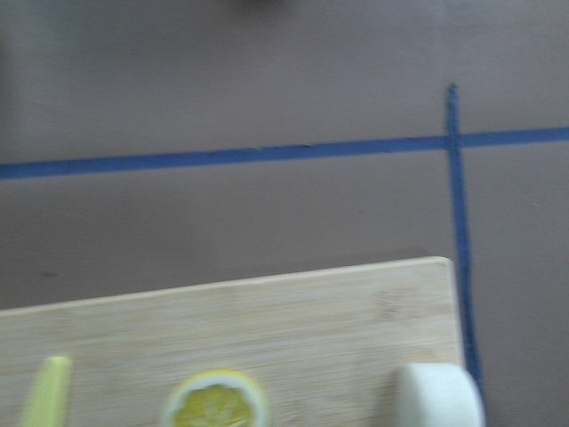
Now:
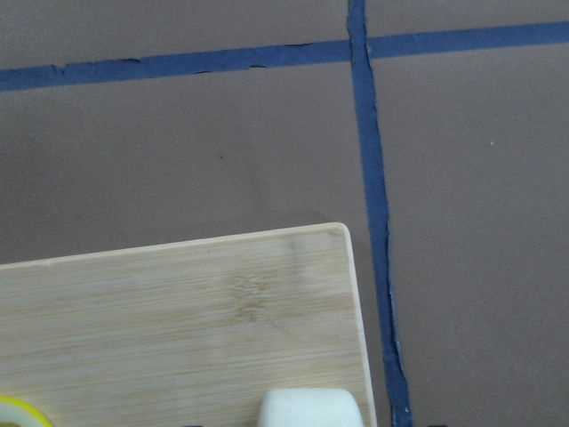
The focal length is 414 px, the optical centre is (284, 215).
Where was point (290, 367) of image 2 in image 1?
[413, 350]
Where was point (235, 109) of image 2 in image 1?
[371, 180]
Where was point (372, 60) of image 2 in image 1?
[461, 149]
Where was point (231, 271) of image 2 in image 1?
[376, 288]
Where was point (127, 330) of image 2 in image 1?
[311, 325]
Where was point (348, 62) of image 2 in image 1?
[444, 150]
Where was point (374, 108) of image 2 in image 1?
[461, 181]
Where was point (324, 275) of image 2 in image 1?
[434, 291]
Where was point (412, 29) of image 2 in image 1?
[485, 129]
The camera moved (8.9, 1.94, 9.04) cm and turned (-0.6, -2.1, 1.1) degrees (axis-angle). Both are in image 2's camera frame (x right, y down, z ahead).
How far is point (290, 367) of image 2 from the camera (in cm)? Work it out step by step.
Match in image 1: (413, 350)
Lens distortion: small
Corrected for the turn = (413, 350) rotated by (0.6, 2.1, -1.1) degrees = (432, 344)
Parallax in x = 432 − 290 = 142 px
Pixels from centre = 432 − 284 = 148 px
Depth = (focal length × move right − pixels from centre × move ahead) ÷ parallax = (414 × 8.9 − 148 × 9.04) ÷ 142 = (3684.6 − 1337.92) ÷ 142 = 2346.68 ÷ 142 = 16.5 cm
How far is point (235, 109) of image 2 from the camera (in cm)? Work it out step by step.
Match in image 1: (371, 180)
Lens distortion: small
Corrected for the turn = (371, 180) rotated by (0.6, 2.1, -1.1) degrees = (386, 173)
Parallax in x = 386 − 235 = 151 px
Pixels from centre = 386 − 284 = 102 px
Depth = (focal length × move right − pixels from centre × move ahead) ÷ parallax = (414 × 8.9 − 102 × 9.04) ÷ 151 = (3684.6 − 922.08) ÷ 151 = 2762.52 ÷ 151 = 18.3 cm
